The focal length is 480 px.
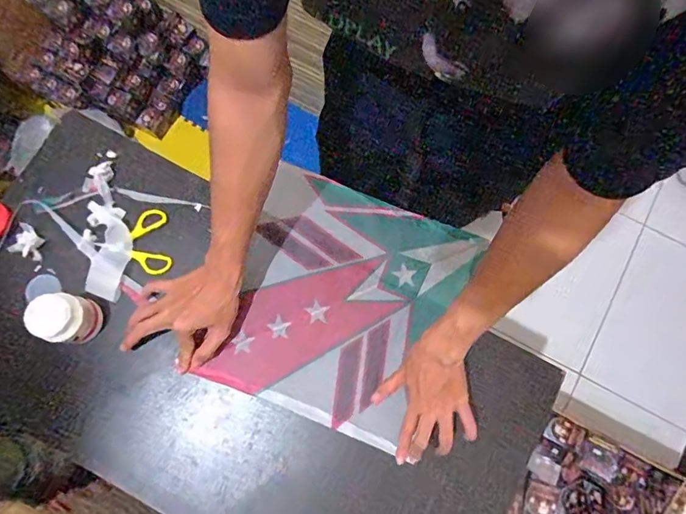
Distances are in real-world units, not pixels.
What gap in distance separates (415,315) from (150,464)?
0.39 meters

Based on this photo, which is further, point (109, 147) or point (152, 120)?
point (152, 120)

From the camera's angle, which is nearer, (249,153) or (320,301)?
(249,153)

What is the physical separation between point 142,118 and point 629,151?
133.0 centimetres

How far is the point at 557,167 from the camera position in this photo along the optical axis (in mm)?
399

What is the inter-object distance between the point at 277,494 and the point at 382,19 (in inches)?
21.86

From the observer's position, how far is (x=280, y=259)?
65.3 cm

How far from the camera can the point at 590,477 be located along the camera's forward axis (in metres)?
0.92

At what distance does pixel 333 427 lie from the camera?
0.61m

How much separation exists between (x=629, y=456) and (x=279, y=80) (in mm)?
949

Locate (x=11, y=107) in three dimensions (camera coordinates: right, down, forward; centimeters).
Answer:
(-89.7, -40.5, 128.8)

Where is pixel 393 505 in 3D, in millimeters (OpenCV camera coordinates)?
(67, 334, 638)

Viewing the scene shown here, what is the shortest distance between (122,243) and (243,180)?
262 mm

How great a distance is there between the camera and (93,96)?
4.261ft

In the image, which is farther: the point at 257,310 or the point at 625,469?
the point at 625,469

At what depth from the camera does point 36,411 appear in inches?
29.74

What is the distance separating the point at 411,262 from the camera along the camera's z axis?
2.141 ft

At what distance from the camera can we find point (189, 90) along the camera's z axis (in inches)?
55.71

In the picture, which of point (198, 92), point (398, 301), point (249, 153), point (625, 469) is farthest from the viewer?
point (198, 92)

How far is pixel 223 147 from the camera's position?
1.532 feet

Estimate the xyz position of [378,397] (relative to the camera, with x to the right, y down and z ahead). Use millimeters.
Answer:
(45, 183, 616)

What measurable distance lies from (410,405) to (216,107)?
16.08 inches

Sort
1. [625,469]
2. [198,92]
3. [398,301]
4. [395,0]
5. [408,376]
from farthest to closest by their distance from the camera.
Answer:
[198,92] → [625,469] → [398,301] → [408,376] → [395,0]
